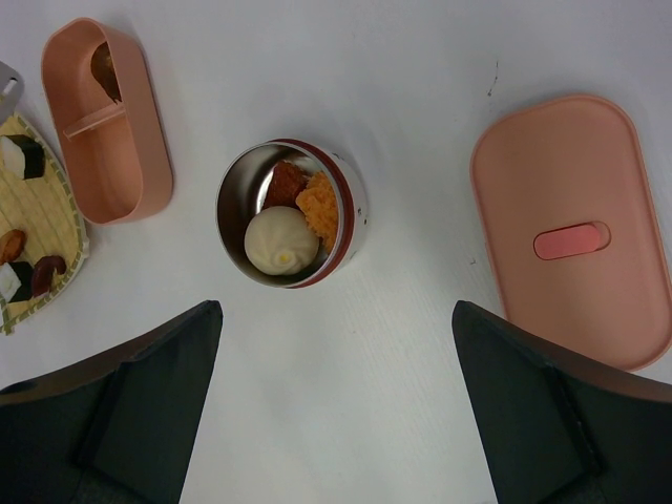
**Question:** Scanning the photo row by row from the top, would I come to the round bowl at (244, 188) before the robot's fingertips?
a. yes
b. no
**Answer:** a.

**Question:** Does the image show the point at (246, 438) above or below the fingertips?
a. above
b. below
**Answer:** b.

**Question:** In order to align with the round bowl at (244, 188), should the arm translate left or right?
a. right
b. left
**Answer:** b.

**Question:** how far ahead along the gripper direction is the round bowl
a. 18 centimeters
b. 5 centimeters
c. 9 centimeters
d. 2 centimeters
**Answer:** a.

